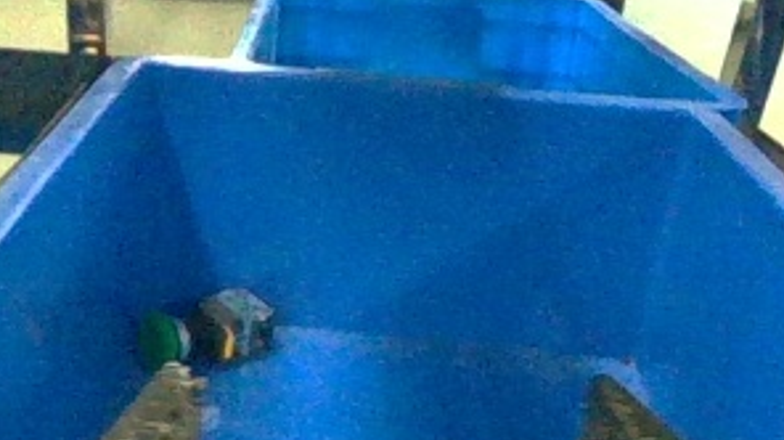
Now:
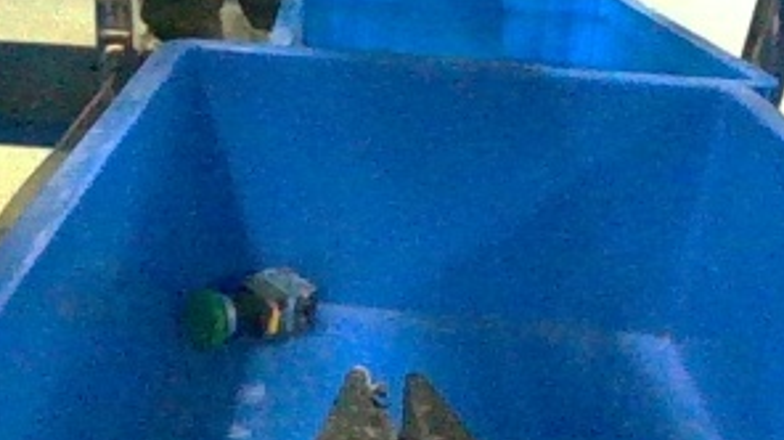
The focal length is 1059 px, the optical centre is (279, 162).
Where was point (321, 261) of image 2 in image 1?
[281, 282]
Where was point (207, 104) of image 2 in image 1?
[164, 121]
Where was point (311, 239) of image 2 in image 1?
[270, 260]
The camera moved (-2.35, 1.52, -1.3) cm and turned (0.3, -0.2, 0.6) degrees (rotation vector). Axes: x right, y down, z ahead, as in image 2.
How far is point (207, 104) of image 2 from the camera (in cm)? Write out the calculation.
In image 1: (164, 121)
Lens distortion: small
Corrected for the turn = (164, 121) rotated by (-0.3, 0.2, -0.6) degrees = (167, 128)
Shift in x = 167 - 207 = -40 px
Pixels from centre = 167 - 279 = -112 px
Depth = (focal length * move right - pixels from centre * move ahead) / shift = (1059 * (-2.35) - (-112) * (-1.3)) / (-40) = (-2488.65 - 145.6) / (-40) = -2634.25 / (-40) = 65.9 cm
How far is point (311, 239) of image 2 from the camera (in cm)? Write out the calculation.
In image 1: (270, 260)
Lens distortion: small
Corrected for the turn = (270, 260) rotated by (-0.3, 0.2, -0.6) degrees = (275, 266)
Shift in x = 275 - 311 = -36 px
Pixels from centre = 275 - 279 = -4 px
Depth = (focal length * move right - pixels from centre * move ahead) / shift = (1059 * (-2.35) - (-4) * (-1.3)) / (-36) = (-2488.65 - 5.2) / (-36) = -2493.85 / (-36) = 69.3 cm
